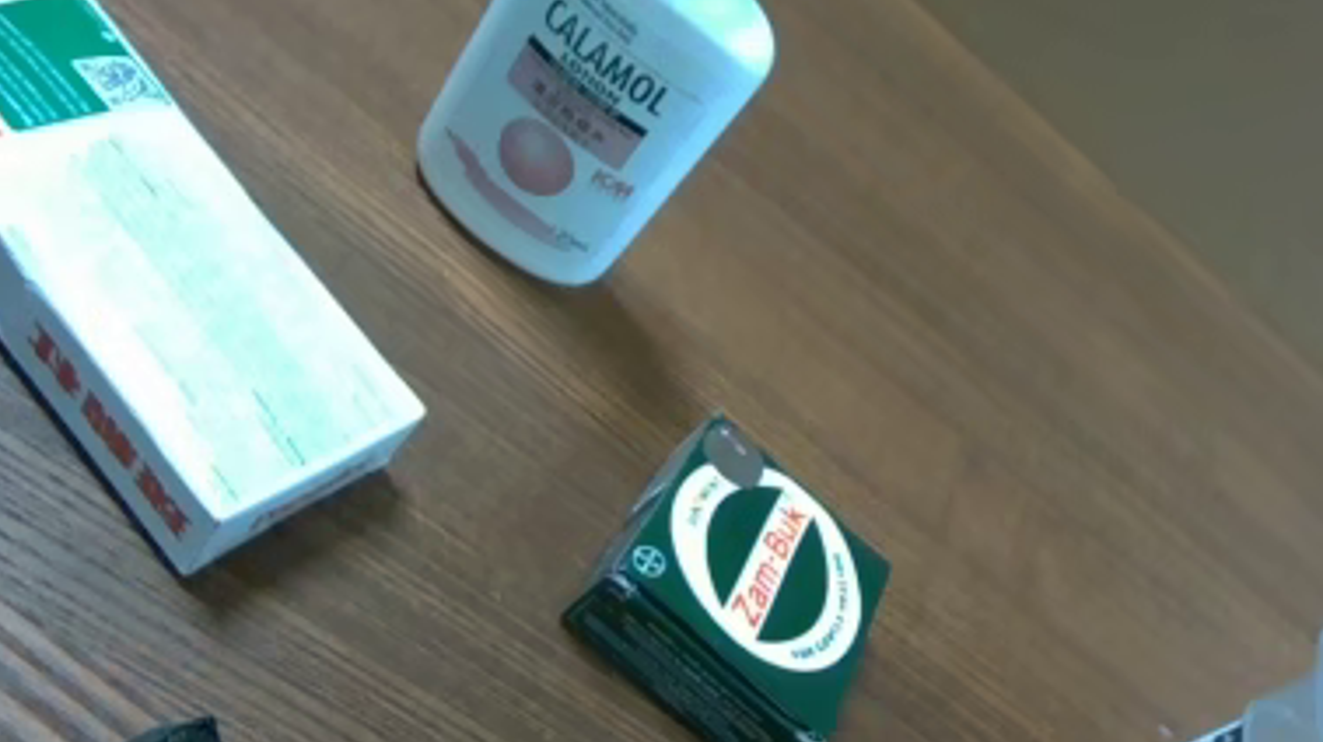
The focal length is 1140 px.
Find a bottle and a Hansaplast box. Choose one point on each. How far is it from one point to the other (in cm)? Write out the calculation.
Bottle: pixel (614, 64), depth ~ 26.1 cm
Hansaplast box: pixel (729, 603), depth ~ 25.2 cm
Difference in the image plane ~ 12.5 cm
Depth difference = 26.1 - 25.2 = 0.9 cm
Total distance = sqrt(difference in the image plane**2 + depth difference**2) = sqrt(12.5**2 + 0.9**2) = 12.5 cm
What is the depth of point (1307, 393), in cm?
61.8
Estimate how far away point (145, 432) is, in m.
0.196
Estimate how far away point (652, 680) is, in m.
0.254
